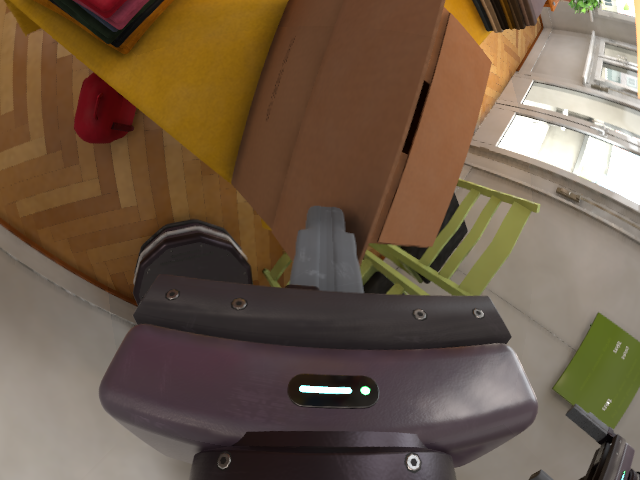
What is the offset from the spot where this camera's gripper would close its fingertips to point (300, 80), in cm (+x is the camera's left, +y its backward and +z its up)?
(2.4, -9.8, 16.3)

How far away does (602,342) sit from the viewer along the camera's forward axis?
0.74 meters

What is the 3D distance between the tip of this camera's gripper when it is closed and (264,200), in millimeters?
165

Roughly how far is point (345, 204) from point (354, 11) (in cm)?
17.4

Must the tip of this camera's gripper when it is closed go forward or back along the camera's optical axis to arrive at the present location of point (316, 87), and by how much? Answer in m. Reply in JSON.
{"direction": "forward", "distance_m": 0.054}

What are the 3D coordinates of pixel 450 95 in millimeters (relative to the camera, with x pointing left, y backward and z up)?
(-179, -307, 198)

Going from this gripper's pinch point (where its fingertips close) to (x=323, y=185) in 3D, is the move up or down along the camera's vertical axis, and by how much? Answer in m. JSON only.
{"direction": "up", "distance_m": 0.027}

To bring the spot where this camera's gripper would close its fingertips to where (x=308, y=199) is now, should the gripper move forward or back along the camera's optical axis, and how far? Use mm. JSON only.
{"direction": "forward", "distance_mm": 44}

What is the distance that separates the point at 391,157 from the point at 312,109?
0.395 feet

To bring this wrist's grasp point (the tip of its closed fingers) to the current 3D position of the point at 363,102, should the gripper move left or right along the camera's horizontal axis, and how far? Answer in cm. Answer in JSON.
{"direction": "right", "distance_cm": 2.5}

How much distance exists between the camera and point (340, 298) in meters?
0.08

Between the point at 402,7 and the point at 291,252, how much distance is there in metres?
0.20

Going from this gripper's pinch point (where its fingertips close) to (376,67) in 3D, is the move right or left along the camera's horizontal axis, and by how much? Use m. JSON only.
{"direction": "right", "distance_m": 0.033}

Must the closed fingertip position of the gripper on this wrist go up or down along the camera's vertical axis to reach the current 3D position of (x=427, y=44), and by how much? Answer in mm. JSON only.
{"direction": "up", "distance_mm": 92}

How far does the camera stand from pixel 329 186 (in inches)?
7.20

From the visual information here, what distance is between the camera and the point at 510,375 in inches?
2.04

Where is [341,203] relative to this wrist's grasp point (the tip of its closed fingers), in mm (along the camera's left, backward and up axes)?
(-11, -5, 11)

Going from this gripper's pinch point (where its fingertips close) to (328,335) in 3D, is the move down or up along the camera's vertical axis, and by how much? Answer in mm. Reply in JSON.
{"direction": "down", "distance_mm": 35}

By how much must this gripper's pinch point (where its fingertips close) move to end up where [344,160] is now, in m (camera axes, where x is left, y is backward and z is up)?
(-0.013, -0.006, 0.040)

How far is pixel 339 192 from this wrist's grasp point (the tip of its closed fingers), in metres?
0.02
